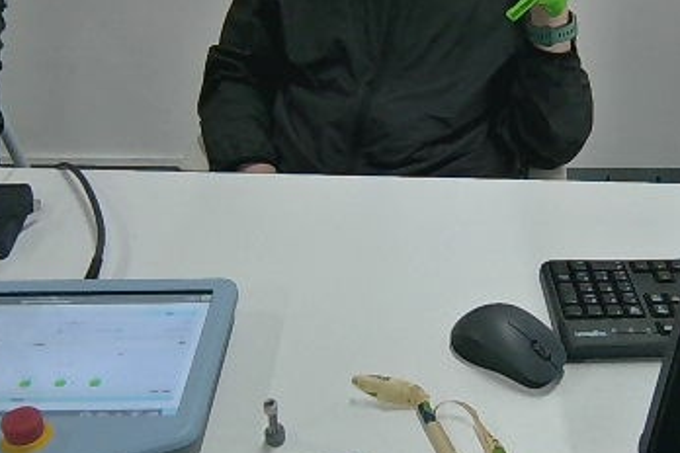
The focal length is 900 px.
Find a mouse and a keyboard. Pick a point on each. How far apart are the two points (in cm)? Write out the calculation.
Mouse: pixel (505, 342), depth ≈ 78.4 cm
Keyboard: pixel (626, 299), depth ≈ 85.5 cm
Offset across the image ≈ 12.4 cm
Depth offset = 85.5 - 78.4 = 7.1 cm
Total distance = √(offset across the image² + depth offset²) = √(12.4² + 7.1²) = 14.3 cm
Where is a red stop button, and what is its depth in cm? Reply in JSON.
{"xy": [18, 428], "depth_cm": 65.3}
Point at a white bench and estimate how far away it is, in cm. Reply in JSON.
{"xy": [323, 280], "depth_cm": 90.3}
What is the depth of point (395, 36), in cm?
133.9
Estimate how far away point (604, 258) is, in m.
0.947
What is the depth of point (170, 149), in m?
2.445
